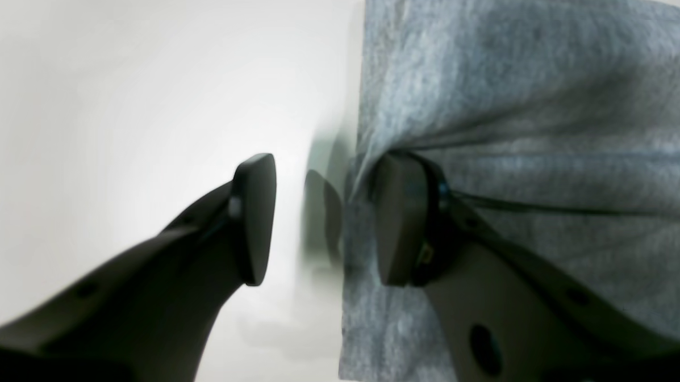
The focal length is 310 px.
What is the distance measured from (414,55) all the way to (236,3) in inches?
3.56

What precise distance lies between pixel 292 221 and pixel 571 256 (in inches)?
5.11

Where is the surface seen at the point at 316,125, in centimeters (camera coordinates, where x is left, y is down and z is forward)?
(1.1, -3.2, 15.1)

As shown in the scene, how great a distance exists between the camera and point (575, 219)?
0.436 ft

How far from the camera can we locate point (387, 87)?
0.121 metres

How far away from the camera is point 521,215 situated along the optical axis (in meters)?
0.134

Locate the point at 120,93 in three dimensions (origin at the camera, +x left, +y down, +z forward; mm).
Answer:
(115, -51, 159)

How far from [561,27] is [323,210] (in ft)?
0.424

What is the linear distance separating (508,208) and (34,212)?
25.6cm

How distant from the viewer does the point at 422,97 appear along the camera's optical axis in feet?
0.390

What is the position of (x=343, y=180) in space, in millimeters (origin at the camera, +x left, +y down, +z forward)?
(-2, -5, 154)

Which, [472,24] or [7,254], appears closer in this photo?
[472,24]

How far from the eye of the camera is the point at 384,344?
0.136 meters

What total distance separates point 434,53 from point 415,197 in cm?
6.7

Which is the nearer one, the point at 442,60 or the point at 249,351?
the point at 442,60

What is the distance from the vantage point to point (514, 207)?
0.134 metres

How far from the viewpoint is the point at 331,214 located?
6.19 inches

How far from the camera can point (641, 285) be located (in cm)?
13.6

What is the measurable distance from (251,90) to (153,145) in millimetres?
62

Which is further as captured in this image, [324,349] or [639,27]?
[324,349]

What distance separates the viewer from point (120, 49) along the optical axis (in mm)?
155
